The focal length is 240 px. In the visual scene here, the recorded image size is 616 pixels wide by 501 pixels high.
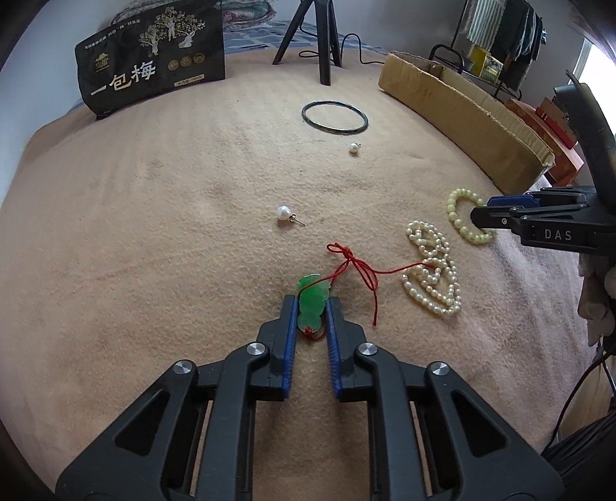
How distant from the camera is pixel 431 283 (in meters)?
0.133

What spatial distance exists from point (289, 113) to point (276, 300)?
192mm

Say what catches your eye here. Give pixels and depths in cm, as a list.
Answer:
- green pendant (313, 300): 11.9 cm

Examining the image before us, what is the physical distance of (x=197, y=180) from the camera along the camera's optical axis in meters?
0.159

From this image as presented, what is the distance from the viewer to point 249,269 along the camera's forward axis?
12.7 centimetres

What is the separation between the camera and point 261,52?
368mm

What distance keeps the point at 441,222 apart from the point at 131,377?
229 millimetres

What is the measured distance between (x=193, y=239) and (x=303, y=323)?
0.082m

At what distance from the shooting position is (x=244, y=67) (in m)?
0.311

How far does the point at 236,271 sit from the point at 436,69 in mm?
461

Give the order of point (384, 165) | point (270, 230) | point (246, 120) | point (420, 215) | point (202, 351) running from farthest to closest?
point (246, 120) → point (384, 165) → point (420, 215) → point (270, 230) → point (202, 351)

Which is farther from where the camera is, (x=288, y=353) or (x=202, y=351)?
(x=202, y=351)

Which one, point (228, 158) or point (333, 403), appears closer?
point (333, 403)

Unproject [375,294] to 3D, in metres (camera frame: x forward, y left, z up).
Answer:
(0.126, -0.037, -0.028)

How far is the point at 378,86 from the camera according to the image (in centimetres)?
30.7

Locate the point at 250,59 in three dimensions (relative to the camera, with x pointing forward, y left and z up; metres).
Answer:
(0.338, 0.110, 0.344)

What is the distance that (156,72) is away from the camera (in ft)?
0.722

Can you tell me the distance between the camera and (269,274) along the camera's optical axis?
0.417 feet
